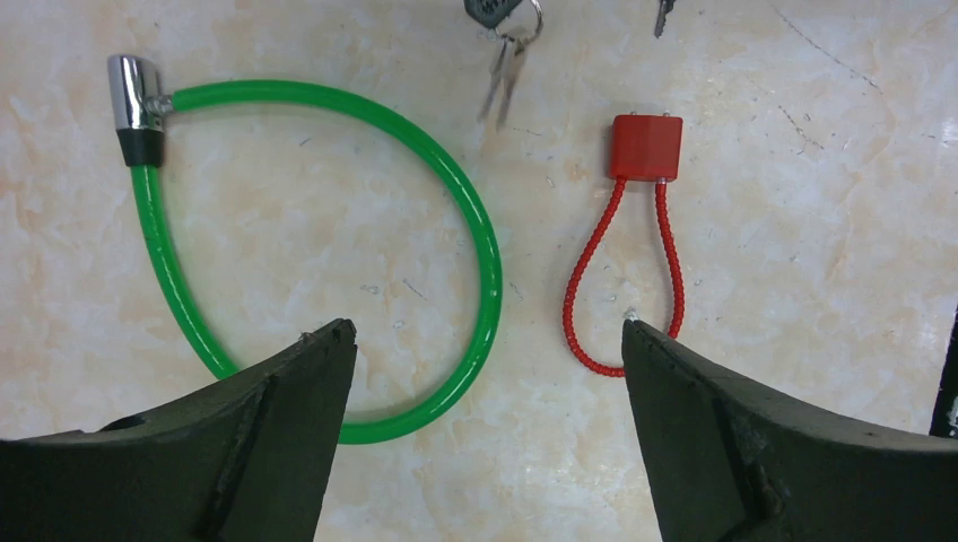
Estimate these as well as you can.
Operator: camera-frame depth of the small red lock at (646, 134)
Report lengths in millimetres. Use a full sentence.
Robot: The small red lock at (646, 134) has a depth from the camera of 241 millimetres.
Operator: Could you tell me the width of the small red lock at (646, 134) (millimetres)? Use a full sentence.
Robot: The true width of the small red lock at (646, 134) is 33 millimetres.
